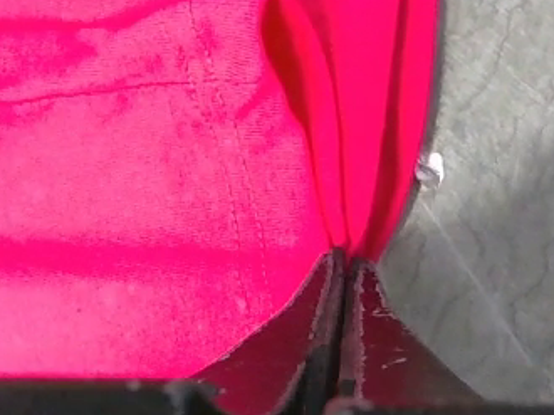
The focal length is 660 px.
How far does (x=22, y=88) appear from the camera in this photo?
0.591 ft

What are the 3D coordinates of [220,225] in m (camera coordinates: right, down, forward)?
(-0.013, 0.004, 0.163)

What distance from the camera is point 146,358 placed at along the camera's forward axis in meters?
0.179

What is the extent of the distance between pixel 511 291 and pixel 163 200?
87 millimetres

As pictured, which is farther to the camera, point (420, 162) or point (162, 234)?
point (162, 234)

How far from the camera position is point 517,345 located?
0.139 meters

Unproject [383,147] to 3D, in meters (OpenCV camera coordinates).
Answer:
(0.024, -0.013, 0.143)

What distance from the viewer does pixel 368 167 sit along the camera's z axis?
143mm

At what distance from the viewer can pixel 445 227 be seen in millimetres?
142

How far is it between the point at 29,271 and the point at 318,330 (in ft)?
0.381

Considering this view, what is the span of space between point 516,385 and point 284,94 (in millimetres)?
83

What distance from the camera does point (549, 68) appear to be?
12.8cm

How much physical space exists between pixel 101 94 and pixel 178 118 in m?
0.022

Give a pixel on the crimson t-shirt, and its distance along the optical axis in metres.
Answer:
(94, 39), 0.170 metres

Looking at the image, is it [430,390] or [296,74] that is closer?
[430,390]

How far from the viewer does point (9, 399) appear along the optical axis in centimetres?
3.6

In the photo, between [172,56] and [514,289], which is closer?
[514,289]

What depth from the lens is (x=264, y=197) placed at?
0.157 m
